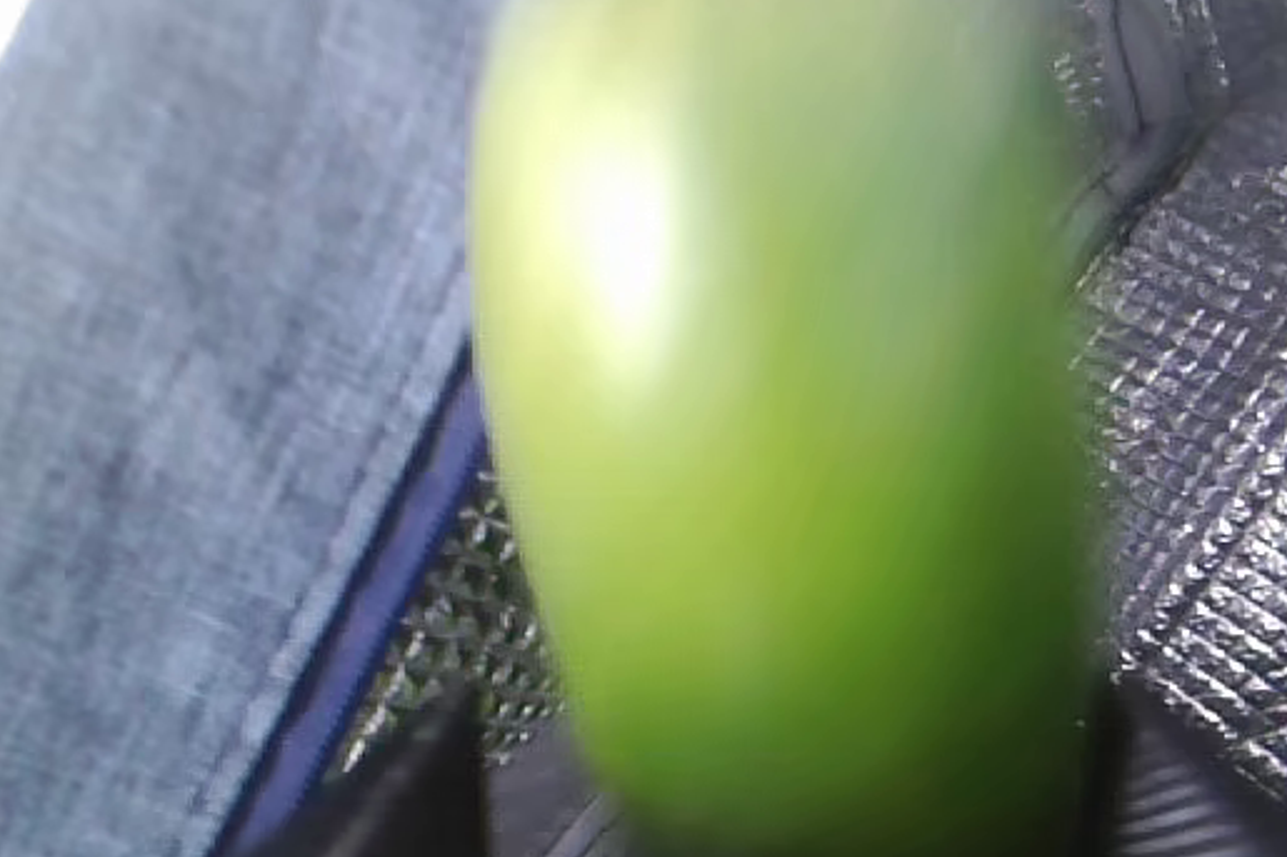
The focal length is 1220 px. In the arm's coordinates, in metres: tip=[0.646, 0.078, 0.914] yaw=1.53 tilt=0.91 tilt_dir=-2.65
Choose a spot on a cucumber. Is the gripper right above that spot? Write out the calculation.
Cucumber: pixel (788, 503)
Where the gripper would land: (778, 764)
Gap right in the image: about 0.024 m
Gap up in the image: about 0.012 m
Image right, in the arm's axes = (cos(yaw), sin(yaw)) = (cos(1.53), sin(1.53)) = (0.041, 0.999)
Image up, in the arm's axes = (-sin(yaw), cos(yaw)) = (-0.999, 0.041)
Move = gap right * image right + gap up * image up = 0.024 * (0.041, 0.999) + 0.012 * (-0.999, 0.041) = (-0.011, 0.024) m
Target = tip + move = (0.646, 0.078) + (-0.011, 0.024) = (0.635, 0.102) m
Length of the move = sqrt((-0.011)^2 + 0.024^2) = 0.026 m
Lined up (within 0.02 m)? 0.026 >= 0.02, so no
